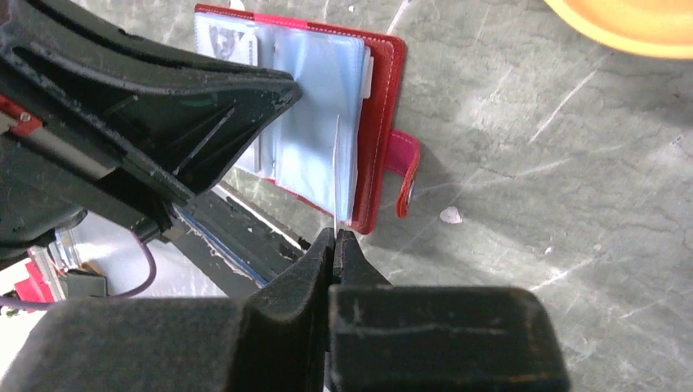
1. Checking: how far is the spot at pixel x=239, y=151 from my camera right now (centimetres)? Digits only.
18.6
2. Range to the spot at pixel x=524, y=262 (centimetres)? Digits only.
15.4
3. How far off is the spot at pixel x=434, y=288 from whoever took this picture (centimetres)? Digits only.
3.4
4. What's the 3D distance the spot at pixel x=434, y=288 to the spot at pixel x=553, y=303 (centimetres)? Digits only.
14.6
